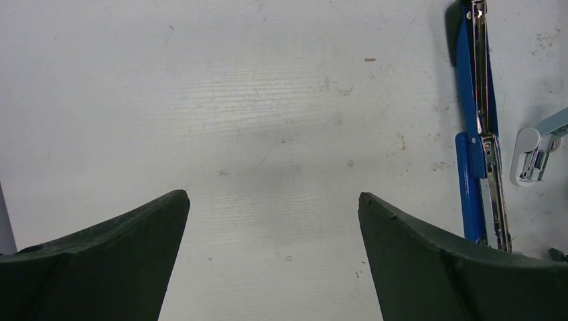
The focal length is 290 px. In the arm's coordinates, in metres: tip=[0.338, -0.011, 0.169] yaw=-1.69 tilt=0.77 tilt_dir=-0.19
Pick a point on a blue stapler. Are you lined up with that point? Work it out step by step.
Blue stapler: pixel (483, 212)
Where the gripper would land if it went straight down: (267, 161)
Gap right in the image ≈ 0.236 m
Gap up in the image ≈ -0.052 m
Image right, in the arm's axes = (cos(yaw), sin(yaw)) = (cos(-1.69), sin(-1.69)) = (-0.119, -0.993)
Image up, in the arm's axes = (-sin(yaw), cos(yaw)) = (0.993, -0.119)
Move = gap right · image right + gap up · image up = 0.236 · (-0.119, -0.993) + (-0.052) · (0.993, -0.119) = (-0.080, -0.228) m
Goal = tip + move = (0.338, -0.011) + (-0.080, -0.228) = (0.258, -0.239) m
Length of the move = √((-0.080)² + (-0.228)²) = 0.242 m
Lined up (within 0.02 m)? 0.242 ≥ 0.02, so no
